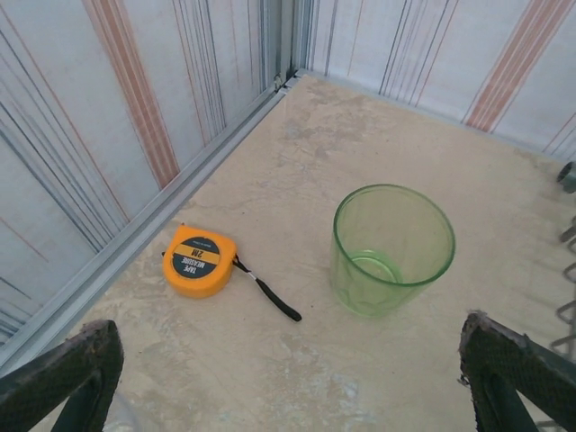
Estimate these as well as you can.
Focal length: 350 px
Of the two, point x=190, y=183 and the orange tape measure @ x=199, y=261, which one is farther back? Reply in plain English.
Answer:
My answer is point x=190, y=183.
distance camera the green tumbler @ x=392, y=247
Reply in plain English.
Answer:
The depth is 32.3 centimeters.
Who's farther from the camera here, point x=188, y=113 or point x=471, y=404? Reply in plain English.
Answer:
Point x=188, y=113 is more distant.
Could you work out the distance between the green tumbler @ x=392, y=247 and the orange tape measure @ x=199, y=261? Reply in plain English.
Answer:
Somewhere around 17.5 centimeters.
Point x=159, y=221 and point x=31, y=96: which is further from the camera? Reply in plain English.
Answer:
The more distant is point x=159, y=221.
